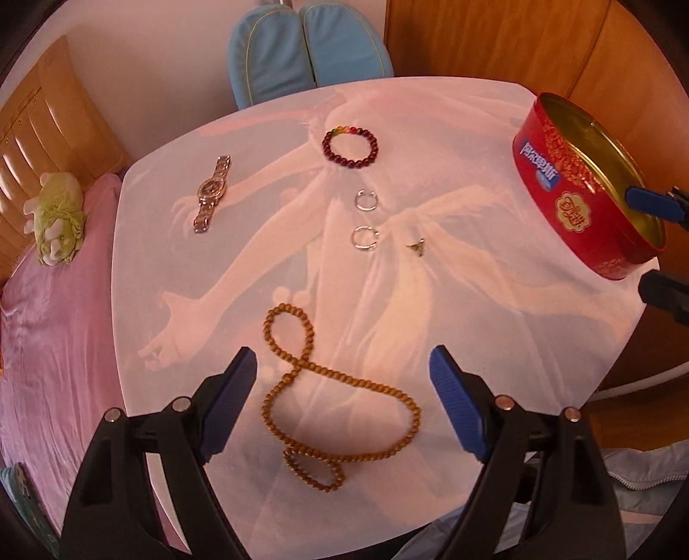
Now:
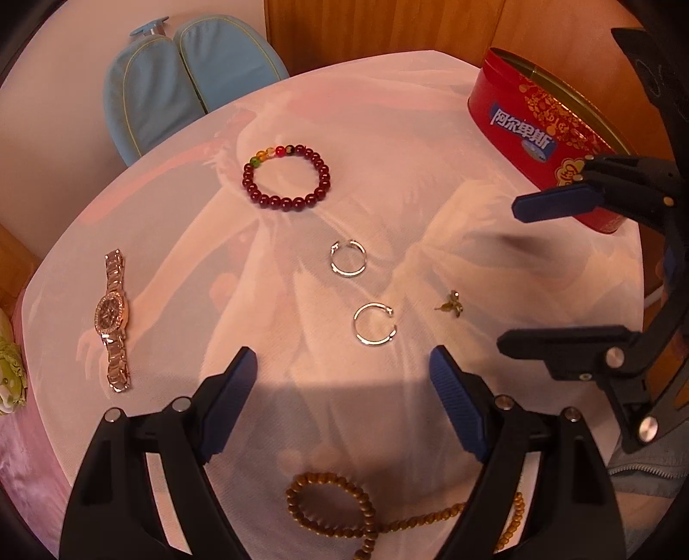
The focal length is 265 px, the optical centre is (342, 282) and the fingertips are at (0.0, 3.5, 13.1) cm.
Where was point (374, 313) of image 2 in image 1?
[368, 232]
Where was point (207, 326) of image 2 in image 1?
[271, 211]
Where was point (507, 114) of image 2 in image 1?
[531, 147]
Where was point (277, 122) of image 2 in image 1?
[358, 110]
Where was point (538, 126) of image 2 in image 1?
[549, 160]
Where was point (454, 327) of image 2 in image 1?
[415, 262]
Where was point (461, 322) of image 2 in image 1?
[422, 262]
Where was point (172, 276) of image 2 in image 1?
[260, 181]
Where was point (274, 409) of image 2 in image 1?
[288, 263]
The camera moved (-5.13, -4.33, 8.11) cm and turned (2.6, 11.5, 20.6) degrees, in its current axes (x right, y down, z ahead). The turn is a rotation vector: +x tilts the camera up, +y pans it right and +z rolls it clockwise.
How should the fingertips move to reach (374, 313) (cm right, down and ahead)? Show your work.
Same point in image 1: (368, 232)
Lens distortion: small
Corrected for the turn = (368, 232) rotated by (-2.6, -11.5, -20.6) degrees = (299, 247)
Shift in x = 299 − 374 = -75 px
Pixels from centre = 299 − 342 = -43 px
Depth = (focal length × move right − pixels from centre × move ahead) / shift = (265 × (-5.13) − (-43) × 8.11) / (-75) = (-1359.45 − (-348.73)) / (-75) = -1010.72 / (-75) = 13.5 cm
Right of the camera = (x − centre x) × depth / focal length = (374 − 342) × 13.5 / 265 = 1.6 cm
Down from the camera = (y − centre y) × depth / focal length = (313 − 282) × 13.5 / 265 = 1.6 cm
Offset = (right, down, depth) − fingertips = (1.6, 1.6, 13.5) − (0.0, 3.5, 13.1) = (1.6, -1.9, 0.4) cm
Between the fingers? maybe
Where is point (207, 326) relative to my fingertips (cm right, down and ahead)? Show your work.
Same point in image 1: (271, 211)
Lens distortion: too large to triangulate
Estimated depth ≈ 12.5 cm
Right of the camera ≈ -7.1 cm
Down from the camera ≈ 2.3 cm
Offset = (right, down, depth) − fingertips = (-7.1, 2.3, 12.5) − (0.0, 3.5, 13.1) = (-7.1, -1.2, -0.6) cm
Between the fingers? no
